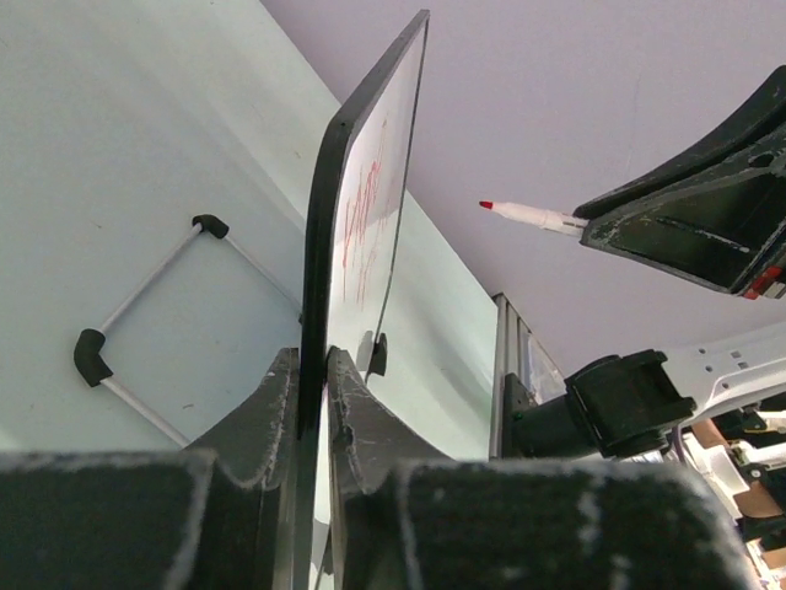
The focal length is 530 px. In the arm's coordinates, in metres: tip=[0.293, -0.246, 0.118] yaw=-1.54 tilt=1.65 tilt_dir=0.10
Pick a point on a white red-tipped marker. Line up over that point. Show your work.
White red-tipped marker: at (540, 218)
Going straight down, the gripper lands at: (104, 501)
Gap right in the picture ≈ 0.113 m
Gap up in the picture ≈ 0.130 m
Picture right, in the arm's axes = (cos(yaw), sin(yaw)) = (cos(-1.54), sin(-1.54)) = (0.031, -1.000)
Picture up, in the arm's axes = (-sin(yaw), cos(yaw)) = (1.000, 0.031)
Move = gap right × picture right + gap up × picture up = 0.113 × (0.031, -1.000) + 0.130 × (1.000, 0.031) = (0.134, -0.109) m
New position = tip + move = (0.293, -0.246) + (0.134, -0.109) = (0.427, -0.355) m
Length of the move = √(0.134² + (-0.109)²) = 0.173 m
Lined up to begin with (within 0.02 m)? 0.173 ≥ 0.02, so no
